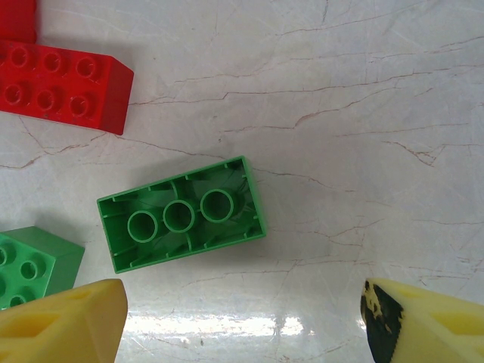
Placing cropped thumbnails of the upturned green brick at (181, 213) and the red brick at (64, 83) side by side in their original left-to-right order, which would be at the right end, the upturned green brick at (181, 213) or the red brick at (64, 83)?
the upturned green brick
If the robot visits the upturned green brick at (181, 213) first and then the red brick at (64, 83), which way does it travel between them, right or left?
left
